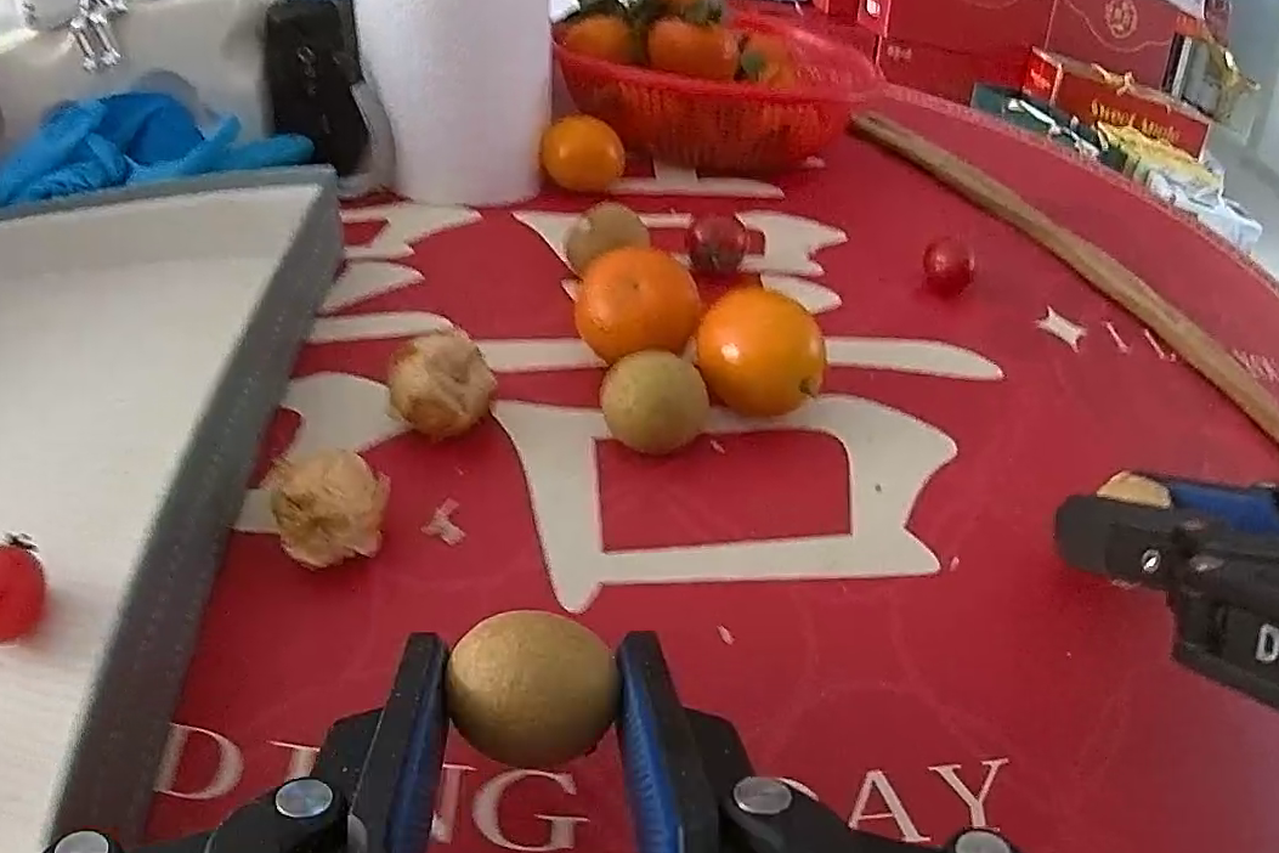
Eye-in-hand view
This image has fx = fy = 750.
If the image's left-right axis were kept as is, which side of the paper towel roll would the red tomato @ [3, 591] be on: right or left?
left
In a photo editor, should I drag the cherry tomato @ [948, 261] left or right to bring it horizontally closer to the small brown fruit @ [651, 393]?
left
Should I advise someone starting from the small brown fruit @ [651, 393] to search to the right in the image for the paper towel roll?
no
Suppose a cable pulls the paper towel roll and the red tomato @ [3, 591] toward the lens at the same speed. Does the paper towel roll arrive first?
no
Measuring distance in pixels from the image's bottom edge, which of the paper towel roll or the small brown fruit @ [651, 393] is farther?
the paper towel roll
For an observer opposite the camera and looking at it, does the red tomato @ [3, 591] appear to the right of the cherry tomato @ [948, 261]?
yes
